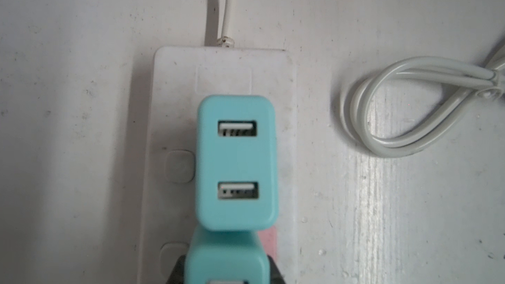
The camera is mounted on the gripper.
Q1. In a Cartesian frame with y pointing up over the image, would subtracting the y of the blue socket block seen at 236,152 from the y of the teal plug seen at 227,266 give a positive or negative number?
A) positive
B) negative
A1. B

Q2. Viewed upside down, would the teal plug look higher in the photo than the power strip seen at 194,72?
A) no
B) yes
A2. B

